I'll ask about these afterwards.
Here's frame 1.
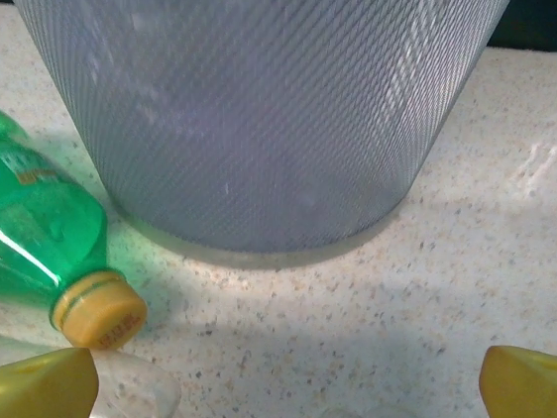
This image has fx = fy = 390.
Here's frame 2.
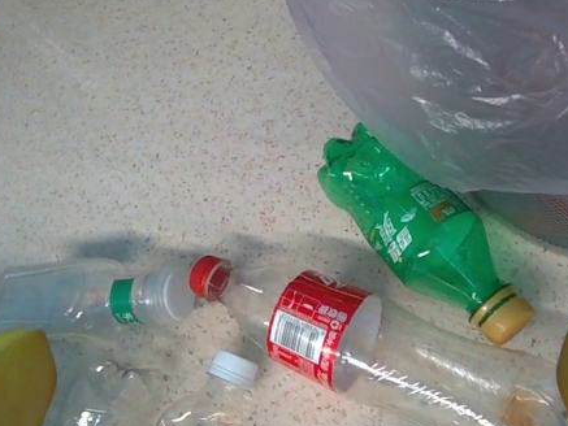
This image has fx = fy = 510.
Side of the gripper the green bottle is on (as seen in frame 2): right
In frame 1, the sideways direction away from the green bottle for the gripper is right.
